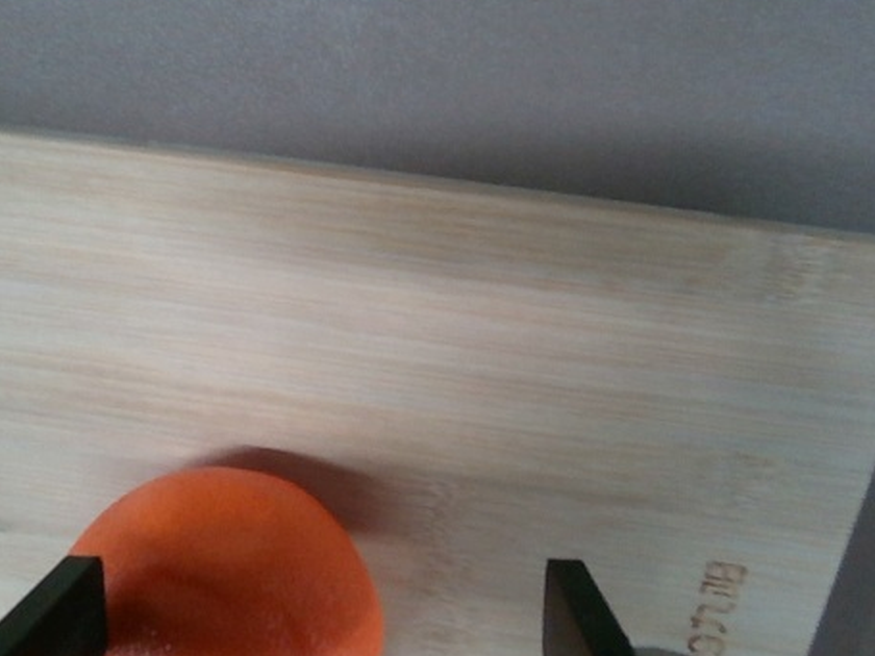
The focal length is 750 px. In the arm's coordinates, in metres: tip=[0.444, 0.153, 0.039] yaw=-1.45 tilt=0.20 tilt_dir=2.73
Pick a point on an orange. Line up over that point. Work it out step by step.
Orange: pixel (225, 620)
Where the gripper would land: (326, 599)
Error right in the picture ≈ -0.017 m
Error up in the picture ≈ 0.008 m (measured parallel to the ground, though from here the point appears below the landing spot)
Picture right, in the arm's axes = (cos(yaw), sin(yaw)) = (cos(-1.45), sin(-1.45)) = (0.121, -0.993)
Picture up, in the arm's axes = (-sin(yaw), cos(yaw)) = (0.993, 0.121)
Move = error right × picture right + error up × picture up = -0.017 × (0.121, -0.993) + 0.008 × (0.993, 0.121) = (0.006, 0.018) m
Target = tip + move = (0.444, 0.153) + (0.006, 0.018) = (0.450, 0.171) m
Length of the move = √(0.006² + 0.018²) = 0.019 m
Lined up already (within 0.02 m)? 0.019 < 0.02, so yes
